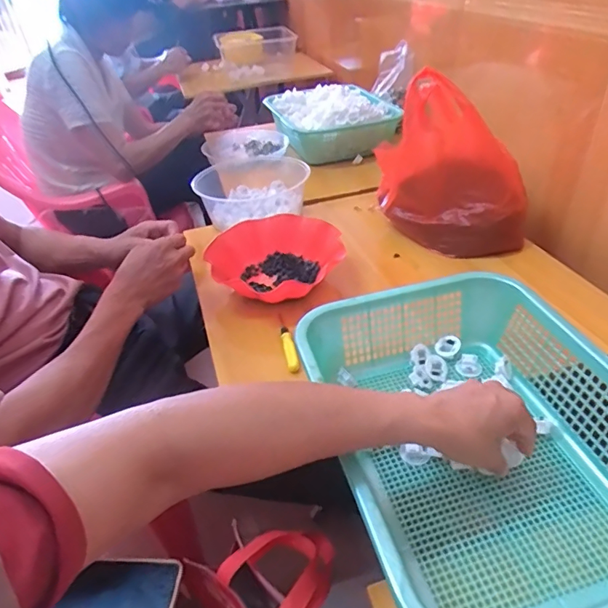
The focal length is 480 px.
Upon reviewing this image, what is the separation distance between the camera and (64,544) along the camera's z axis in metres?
0.25

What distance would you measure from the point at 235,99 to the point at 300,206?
174.3 cm

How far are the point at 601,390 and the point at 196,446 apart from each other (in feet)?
1.36

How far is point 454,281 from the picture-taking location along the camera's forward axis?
619 millimetres

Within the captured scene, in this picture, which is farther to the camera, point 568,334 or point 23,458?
point 568,334

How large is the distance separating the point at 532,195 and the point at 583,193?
0.12 meters

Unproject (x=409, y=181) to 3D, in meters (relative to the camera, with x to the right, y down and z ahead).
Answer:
(0.192, -0.222, 0.861)

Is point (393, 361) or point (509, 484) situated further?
point (393, 361)

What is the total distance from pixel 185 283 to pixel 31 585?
806 millimetres

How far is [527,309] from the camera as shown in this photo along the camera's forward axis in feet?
1.92

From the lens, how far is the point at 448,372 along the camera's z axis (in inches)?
24.28

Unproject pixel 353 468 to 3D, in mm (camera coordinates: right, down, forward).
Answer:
(43, 141, 409)

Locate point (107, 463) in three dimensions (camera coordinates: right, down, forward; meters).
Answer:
(-0.122, 0.099, 0.298)

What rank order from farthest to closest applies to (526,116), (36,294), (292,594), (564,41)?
(526,116) > (564,41) > (36,294) > (292,594)

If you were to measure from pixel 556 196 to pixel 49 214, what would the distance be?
1255 millimetres

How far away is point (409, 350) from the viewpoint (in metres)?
0.64

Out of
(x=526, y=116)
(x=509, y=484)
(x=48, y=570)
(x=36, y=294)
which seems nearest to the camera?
(x=48, y=570)

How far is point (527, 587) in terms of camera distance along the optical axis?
1.378ft

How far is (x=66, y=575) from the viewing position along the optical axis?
0.25 m

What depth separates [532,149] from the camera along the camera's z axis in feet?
3.11

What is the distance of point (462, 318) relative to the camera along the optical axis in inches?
25.34

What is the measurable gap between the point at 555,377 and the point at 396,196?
460 millimetres

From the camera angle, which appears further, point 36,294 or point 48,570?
point 36,294
